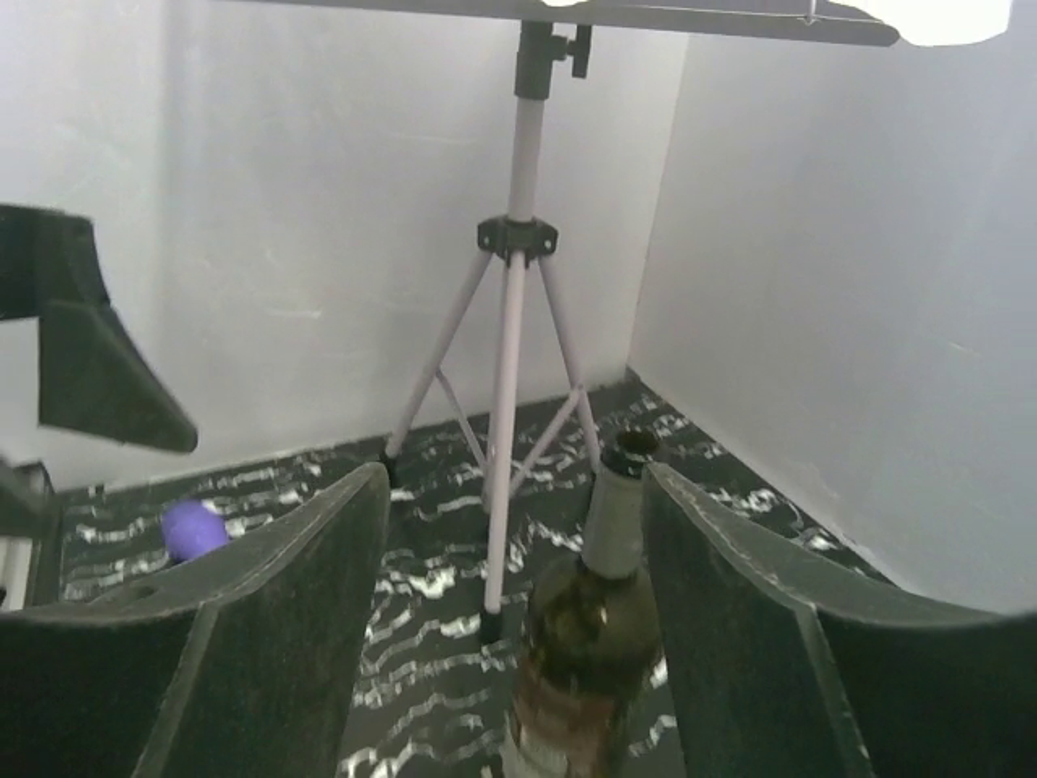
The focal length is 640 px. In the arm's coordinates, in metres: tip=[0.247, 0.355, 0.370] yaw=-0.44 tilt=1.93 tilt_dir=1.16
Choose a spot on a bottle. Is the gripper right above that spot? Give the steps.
Bottle: pixel (592, 641)
Where the gripper would land: below the picture
Gap right in the picture ~ 0.050 m
Gap up in the picture ~ 0.089 m
Picture right, in the arm's axes = (cos(yaw), sin(yaw)) = (cos(-0.44), sin(-0.44)) = (0.905, -0.426)
Picture up, in the arm's axes = (-sin(yaw), cos(yaw)) = (0.426, 0.905)
Move = gap right * picture right + gap up * picture up = 0.050 * (0.905, -0.426) + 0.089 * (0.426, 0.905) = (0.083, 0.059) m
Goal = tip + move = (0.247, 0.355) + (0.083, 0.059) = (0.330, 0.414) m
Length of the move = sqrt(0.083**2 + 0.059**2) = 0.102 m
Lined up (within 0.02 m)? 0.102 >= 0.02, so no
